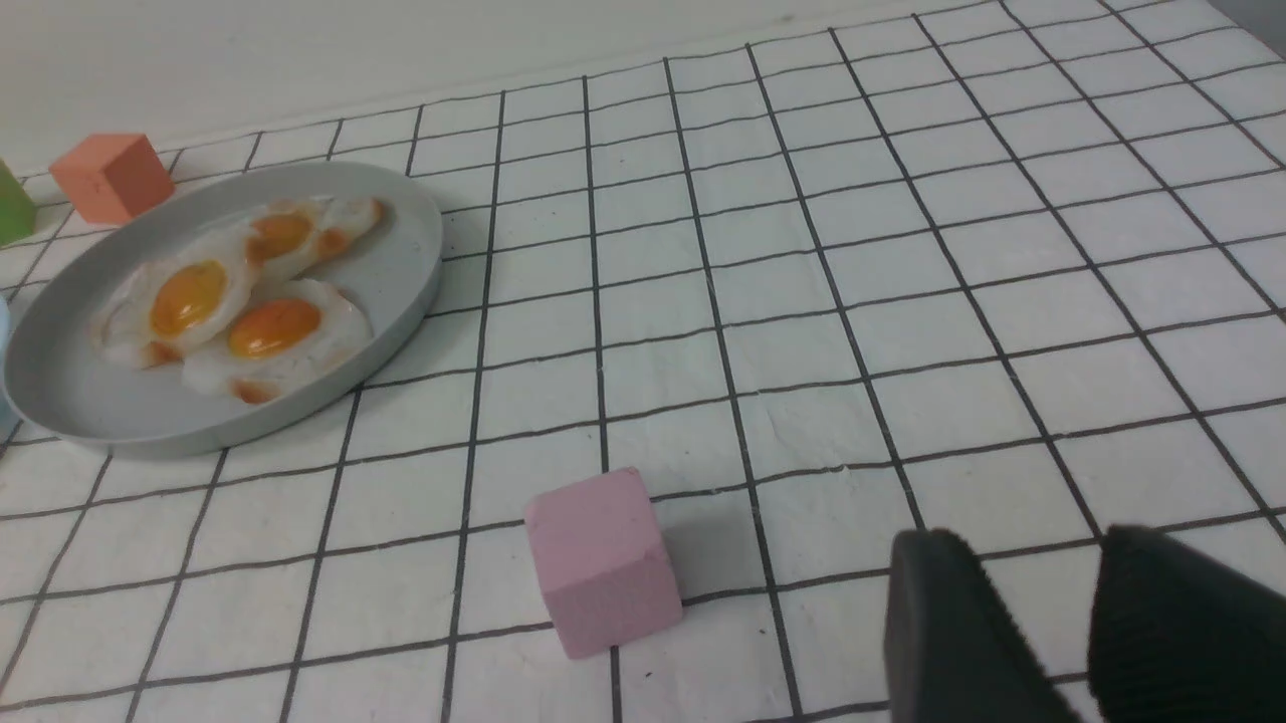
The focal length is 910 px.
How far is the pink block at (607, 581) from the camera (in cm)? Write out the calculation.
Actual span ~ 4.7 cm
Edge pixels: (574, 483), (627, 640)
Span in pixels = sqrt((627 - 574)**2 + (640 - 483)**2) = 166 px
Distance from the camera = focal length * actual span / span in pixels = 910 * 4.7 / 166 = 25.8 cm
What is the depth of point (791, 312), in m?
0.354
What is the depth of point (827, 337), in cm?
34.2
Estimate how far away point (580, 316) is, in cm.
37.3
